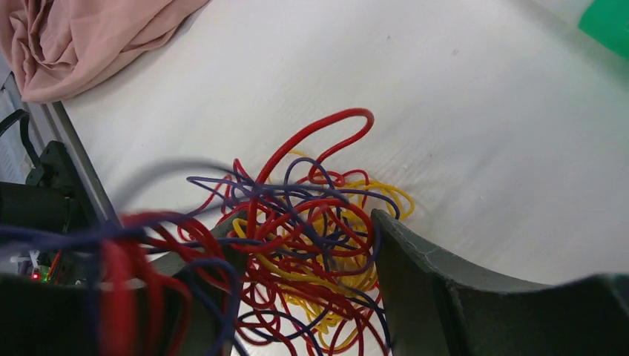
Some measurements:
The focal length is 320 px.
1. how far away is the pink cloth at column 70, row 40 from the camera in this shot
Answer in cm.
34.7
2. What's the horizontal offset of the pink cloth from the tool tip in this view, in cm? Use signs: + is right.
-26.3
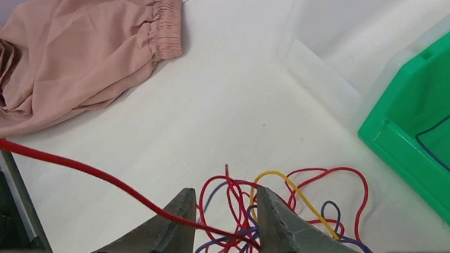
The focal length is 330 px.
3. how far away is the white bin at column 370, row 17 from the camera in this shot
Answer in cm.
33.8
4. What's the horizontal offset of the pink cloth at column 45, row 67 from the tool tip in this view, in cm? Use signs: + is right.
-24.8
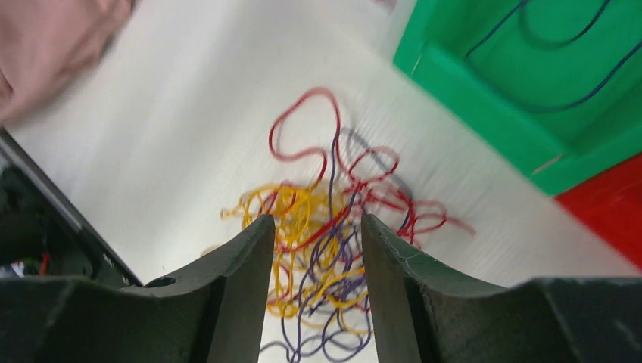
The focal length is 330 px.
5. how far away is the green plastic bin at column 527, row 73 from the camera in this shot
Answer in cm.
20.2
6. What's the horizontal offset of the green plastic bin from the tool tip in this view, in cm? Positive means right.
13.1
